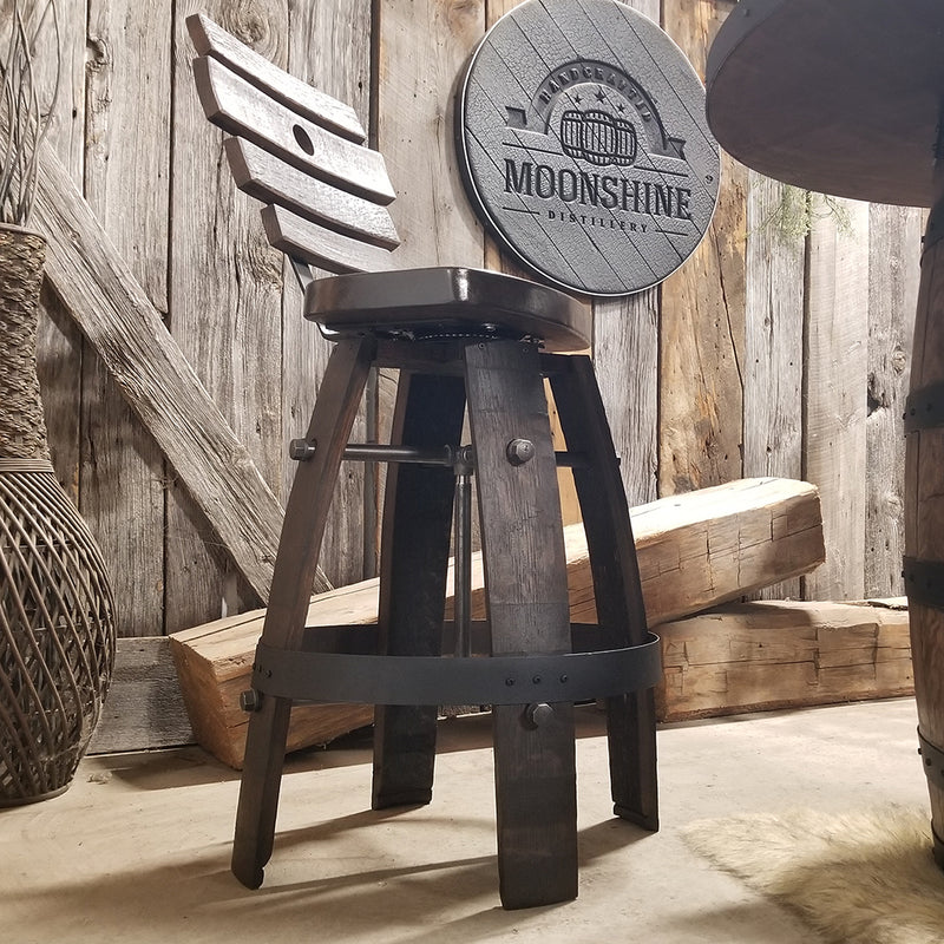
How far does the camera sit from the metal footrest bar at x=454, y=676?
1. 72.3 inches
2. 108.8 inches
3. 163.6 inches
1
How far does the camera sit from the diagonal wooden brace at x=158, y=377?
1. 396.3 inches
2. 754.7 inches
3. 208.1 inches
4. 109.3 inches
4
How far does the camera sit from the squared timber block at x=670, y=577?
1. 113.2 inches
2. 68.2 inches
1
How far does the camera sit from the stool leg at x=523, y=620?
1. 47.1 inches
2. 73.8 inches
2
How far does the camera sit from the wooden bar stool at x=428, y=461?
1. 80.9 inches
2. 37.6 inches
1
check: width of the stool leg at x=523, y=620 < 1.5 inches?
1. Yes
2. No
2
